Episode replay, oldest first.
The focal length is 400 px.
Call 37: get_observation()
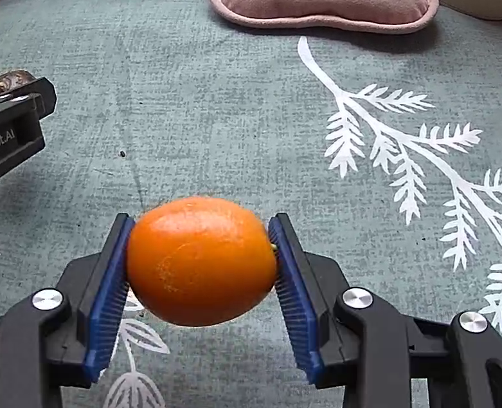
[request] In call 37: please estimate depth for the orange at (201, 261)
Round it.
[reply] approximately 4 inches
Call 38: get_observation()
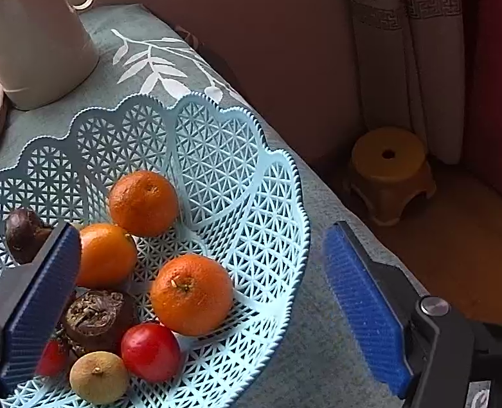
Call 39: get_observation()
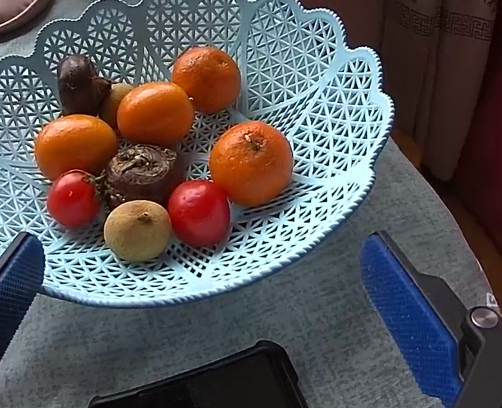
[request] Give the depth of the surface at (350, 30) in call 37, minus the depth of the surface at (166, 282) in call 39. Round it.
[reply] 4 inches
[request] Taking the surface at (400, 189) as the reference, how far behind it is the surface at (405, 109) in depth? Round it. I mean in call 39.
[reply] approximately 29 inches
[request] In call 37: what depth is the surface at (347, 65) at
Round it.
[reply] approximately 9 inches
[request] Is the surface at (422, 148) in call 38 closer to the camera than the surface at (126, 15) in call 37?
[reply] no
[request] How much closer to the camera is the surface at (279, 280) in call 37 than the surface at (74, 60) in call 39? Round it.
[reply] 3 inches
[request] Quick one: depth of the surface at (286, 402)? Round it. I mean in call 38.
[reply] approximately 6 inches
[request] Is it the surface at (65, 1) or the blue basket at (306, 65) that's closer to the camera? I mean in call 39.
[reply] the blue basket at (306, 65)
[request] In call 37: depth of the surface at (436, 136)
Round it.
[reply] approximately 8 inches
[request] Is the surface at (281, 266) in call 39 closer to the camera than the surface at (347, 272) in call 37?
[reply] yes
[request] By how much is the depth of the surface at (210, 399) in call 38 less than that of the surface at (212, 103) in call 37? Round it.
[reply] 3 inches
